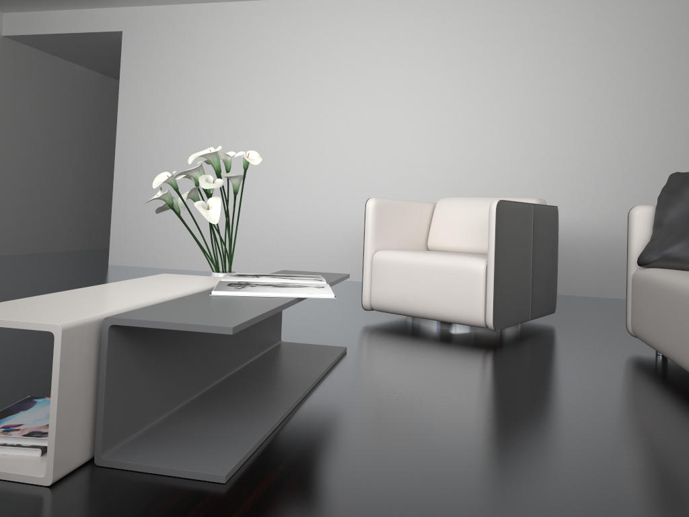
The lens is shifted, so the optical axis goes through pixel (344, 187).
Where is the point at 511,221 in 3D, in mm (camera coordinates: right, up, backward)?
(807, -166, -2861)

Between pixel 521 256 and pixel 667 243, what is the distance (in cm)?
66

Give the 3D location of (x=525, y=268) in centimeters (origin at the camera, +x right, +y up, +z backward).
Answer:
(92, -41, -300)

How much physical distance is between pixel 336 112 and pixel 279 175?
756 millimetres

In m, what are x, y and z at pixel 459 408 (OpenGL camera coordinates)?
(0.34, -0.65, -1.74)

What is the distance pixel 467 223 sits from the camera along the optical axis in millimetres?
3473

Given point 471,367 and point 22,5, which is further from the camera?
point 22,5

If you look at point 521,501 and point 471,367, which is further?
point 471,367

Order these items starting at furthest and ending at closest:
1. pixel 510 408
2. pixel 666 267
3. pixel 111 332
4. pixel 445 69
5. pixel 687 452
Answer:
pixel 445 69 > pixel 666 267 > pixel 510 408 > pixel 687 452 > pixel 111 332

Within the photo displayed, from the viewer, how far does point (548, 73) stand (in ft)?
15.8

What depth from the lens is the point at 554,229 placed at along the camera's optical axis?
3338mm

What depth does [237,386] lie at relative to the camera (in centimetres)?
182

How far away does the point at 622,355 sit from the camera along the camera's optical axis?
2570mm

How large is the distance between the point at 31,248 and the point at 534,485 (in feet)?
21.6

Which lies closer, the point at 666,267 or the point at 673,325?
the point at 673,325

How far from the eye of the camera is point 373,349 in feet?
8.13

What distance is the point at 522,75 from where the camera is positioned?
15.9ft

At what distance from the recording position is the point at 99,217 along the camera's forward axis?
7701 mm

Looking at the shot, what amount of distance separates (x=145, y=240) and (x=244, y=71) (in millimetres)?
1836

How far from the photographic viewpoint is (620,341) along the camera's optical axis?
287cm

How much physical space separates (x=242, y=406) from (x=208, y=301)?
33cm

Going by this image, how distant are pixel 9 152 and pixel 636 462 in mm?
6483

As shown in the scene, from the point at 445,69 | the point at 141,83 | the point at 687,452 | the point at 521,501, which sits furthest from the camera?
the point at 141,83
